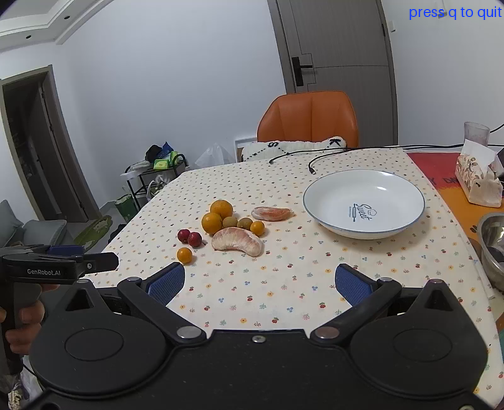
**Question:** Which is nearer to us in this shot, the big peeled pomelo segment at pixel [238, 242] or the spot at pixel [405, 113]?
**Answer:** the big peeled pomelo segment at pixel [238, 242]

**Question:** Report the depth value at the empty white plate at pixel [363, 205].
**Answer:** 395 mm

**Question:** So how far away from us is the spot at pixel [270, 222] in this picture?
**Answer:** 418 mm

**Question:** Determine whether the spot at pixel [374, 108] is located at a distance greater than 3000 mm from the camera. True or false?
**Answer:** false

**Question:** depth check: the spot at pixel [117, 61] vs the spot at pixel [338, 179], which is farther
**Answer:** the spot at pixel [117, 61]

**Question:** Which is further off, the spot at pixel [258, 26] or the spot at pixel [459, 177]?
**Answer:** the spot at pixel [258, 26]

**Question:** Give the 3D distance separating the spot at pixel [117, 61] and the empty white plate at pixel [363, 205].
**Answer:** 2474 mm

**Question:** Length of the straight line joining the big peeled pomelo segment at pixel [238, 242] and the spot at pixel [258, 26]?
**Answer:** 1799 mm

